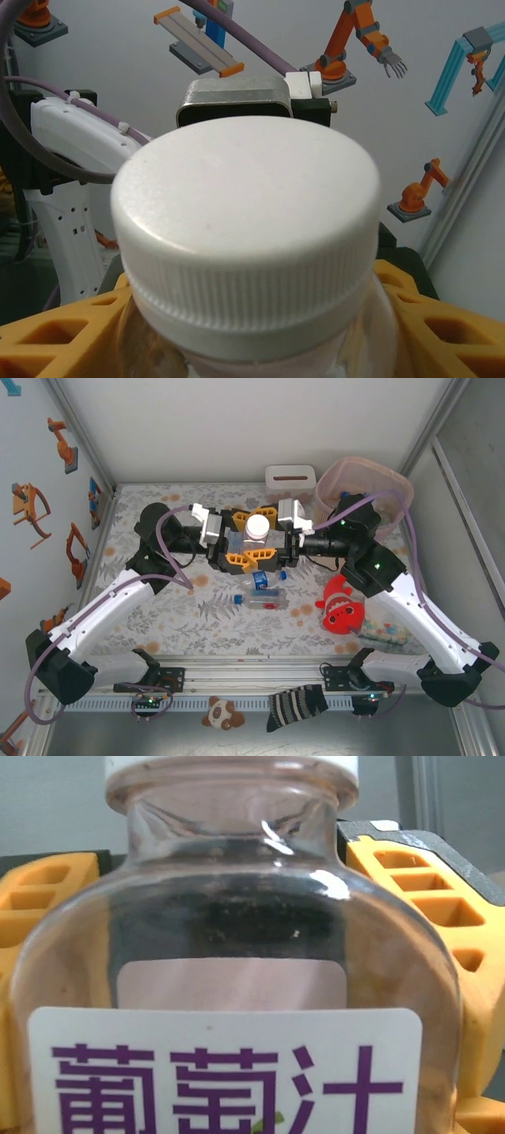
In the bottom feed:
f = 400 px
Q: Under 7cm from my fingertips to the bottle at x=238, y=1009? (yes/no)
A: yes
